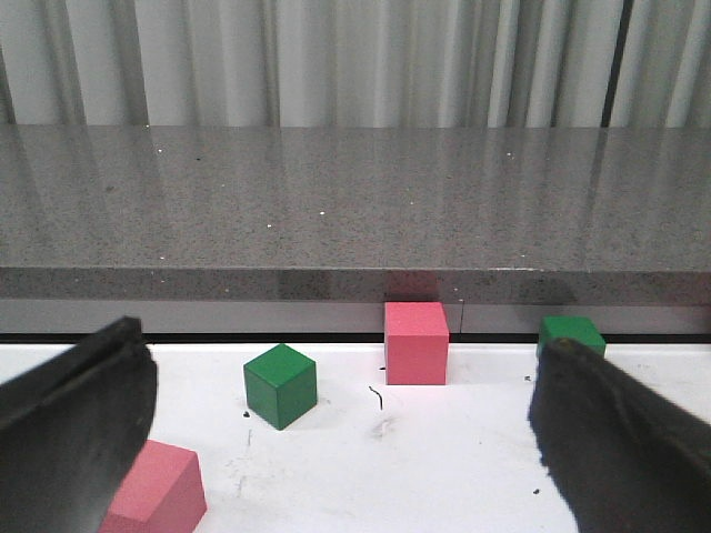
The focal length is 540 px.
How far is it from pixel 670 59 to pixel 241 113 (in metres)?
0.850

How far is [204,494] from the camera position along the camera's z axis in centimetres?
42.4

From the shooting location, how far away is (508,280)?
22.33 inches

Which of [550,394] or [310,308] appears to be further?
[310,308]

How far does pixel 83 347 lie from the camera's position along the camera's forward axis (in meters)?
0.081

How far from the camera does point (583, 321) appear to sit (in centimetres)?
55.6

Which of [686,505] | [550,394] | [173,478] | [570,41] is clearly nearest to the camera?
[686,505]

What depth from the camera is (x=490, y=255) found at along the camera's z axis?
0.588 m

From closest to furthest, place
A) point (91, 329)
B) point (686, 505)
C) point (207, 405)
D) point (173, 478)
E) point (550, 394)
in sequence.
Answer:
point (686, 505)
point (550, 394)
point (173, 478)
point (207, 405)
point (91, 329)

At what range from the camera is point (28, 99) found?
1127 mm

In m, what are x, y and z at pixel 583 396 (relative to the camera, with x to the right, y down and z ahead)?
(0.035, 0.024, 0.085)

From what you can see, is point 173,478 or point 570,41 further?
point 570,41

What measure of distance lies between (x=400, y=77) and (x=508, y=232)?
0.551 metres

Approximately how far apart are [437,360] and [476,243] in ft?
0.512

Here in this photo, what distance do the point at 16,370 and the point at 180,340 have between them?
0.531 ft

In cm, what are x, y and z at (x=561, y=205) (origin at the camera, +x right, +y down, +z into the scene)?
(27.0, -4.7, 72.1)

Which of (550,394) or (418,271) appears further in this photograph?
(418,271)

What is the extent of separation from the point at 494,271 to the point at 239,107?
2.418 ft

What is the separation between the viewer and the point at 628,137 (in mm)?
1039

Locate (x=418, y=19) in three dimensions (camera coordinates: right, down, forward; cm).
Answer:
(11.9, -42.6, 105.0)

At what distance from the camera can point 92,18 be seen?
105.9cm

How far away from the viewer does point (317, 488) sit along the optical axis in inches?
16.90
